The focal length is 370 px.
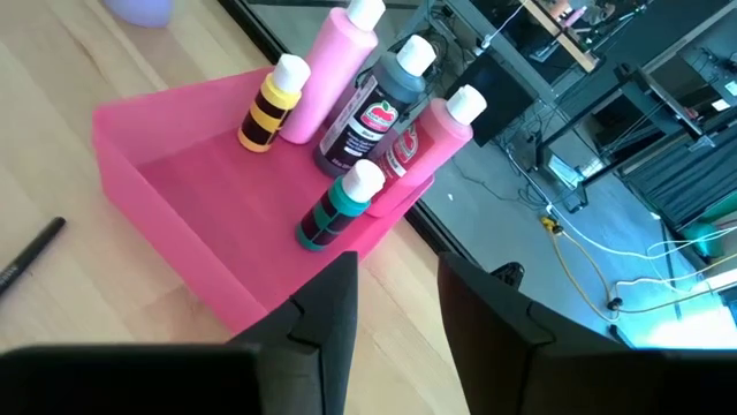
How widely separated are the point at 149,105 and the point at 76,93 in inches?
3.79

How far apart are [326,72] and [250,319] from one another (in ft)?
0.732

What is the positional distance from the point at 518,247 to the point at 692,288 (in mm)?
2678

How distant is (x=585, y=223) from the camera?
3.001 metres

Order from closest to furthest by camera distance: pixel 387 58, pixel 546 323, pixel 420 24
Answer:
pixel 546 323 < pixel 387 58 < pixel 420 24

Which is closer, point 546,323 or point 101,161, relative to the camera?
point 546,323

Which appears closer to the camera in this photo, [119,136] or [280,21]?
[119,136]

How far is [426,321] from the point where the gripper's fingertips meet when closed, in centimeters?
28.5

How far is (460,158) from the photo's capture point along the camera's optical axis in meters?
2.453

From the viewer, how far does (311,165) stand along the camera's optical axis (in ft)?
1.327

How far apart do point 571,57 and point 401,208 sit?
277.4 centimetres

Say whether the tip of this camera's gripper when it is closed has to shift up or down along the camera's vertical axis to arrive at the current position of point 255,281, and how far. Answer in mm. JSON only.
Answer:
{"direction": "down", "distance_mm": 42}

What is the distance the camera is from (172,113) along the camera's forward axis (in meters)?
0.280

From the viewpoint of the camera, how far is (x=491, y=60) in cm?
252.1

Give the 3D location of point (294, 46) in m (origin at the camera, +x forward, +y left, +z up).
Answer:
(2.161, 0.421, 0.914)

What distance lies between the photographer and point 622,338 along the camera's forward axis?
2.324m

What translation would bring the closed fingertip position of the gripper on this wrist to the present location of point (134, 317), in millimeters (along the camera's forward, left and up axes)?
(127, 158, -53)

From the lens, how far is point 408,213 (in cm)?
44.3

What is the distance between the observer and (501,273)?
17.91 inches

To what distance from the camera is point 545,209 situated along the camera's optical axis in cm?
269.8

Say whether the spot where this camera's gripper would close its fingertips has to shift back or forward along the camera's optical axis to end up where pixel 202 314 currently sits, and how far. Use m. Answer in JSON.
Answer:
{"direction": "forward", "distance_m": 0.151}

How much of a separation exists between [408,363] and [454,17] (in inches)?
126.65

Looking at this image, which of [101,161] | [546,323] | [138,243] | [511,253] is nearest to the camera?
[546,323]

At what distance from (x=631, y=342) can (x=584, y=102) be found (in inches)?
72.33

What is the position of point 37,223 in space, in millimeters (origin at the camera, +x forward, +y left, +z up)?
(235, 209, -12)

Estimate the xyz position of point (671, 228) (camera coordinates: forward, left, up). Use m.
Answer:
(4.266, -3.513, -0.280)
